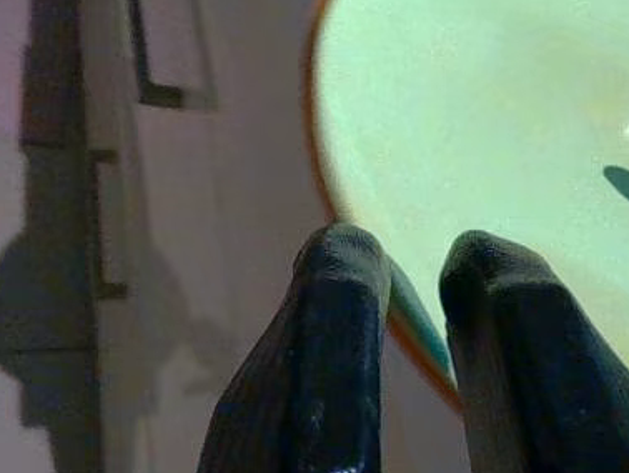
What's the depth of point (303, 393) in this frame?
Maybe 6.5 cm.
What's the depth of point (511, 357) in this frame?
Maybe 6.8 cm.
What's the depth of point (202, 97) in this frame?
Maybe 43.4 cm.
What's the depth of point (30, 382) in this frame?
Maybe 86.0 cm.
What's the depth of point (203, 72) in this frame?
Maybe 42.9 cm.
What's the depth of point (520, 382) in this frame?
Maybe 6.6 cm.
